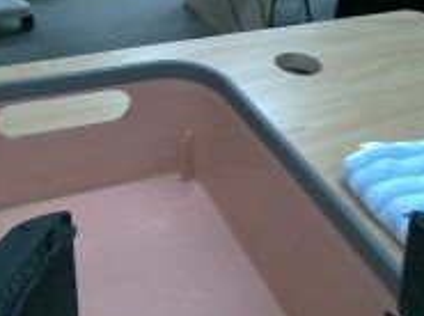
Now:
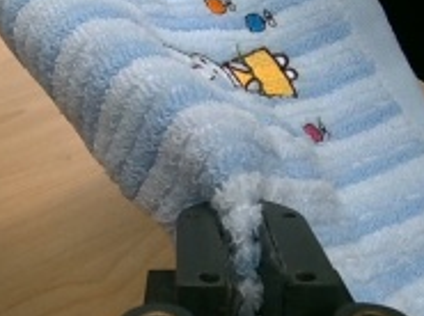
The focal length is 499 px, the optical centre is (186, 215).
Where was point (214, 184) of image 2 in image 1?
out of view
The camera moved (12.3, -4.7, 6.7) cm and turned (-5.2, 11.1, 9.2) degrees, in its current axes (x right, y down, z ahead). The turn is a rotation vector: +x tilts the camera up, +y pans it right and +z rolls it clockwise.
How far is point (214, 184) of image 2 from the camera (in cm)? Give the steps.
In image 1: out of view, so can't triangulate
Estimated depth ≈ 10.8 cm
